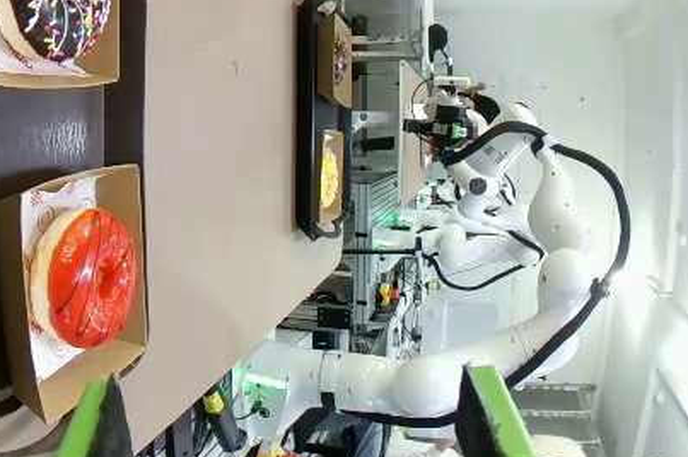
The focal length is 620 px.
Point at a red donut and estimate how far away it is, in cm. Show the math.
Position in the image: (82, 275)
Edge pixels: (83, 208), (83, 347)
Size in pixels = 347 − 208 = 139 px
Physical size ≈ 8.9 cm
Distance = focal length × physical size / size in pixels = 620 × 8.9 / 139 = 39.7 cm
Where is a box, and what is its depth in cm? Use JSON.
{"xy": [53, 394], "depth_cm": 35.8}
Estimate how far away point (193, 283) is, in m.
0.61
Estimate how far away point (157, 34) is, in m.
0.52
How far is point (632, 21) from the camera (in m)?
4.12
